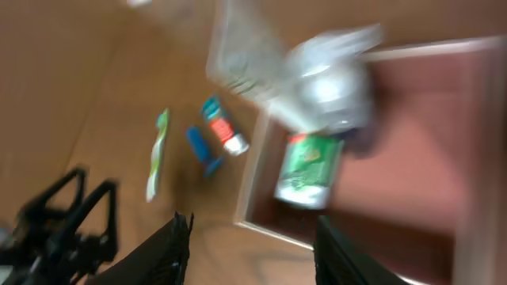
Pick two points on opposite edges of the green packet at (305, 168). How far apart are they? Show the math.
Real size: about 6.6 cm
Edge pixels: (283, 163), (335, 177)
Size in the image = sqrt((335 - 283)^2 + (177 - 163)^2) = 54 px
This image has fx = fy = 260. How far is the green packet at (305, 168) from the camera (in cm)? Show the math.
Distance from the camera = focal length * real size / size in the image = 260 * 6.6 / 54 = 31.8 cm
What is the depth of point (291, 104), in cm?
25.6
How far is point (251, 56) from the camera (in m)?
0.199
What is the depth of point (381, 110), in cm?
30.9
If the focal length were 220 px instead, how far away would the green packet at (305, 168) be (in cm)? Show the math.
Distance from the camera = focal length * real size / size in the image = 220 * 6.6 / 54 = 26.9 cm
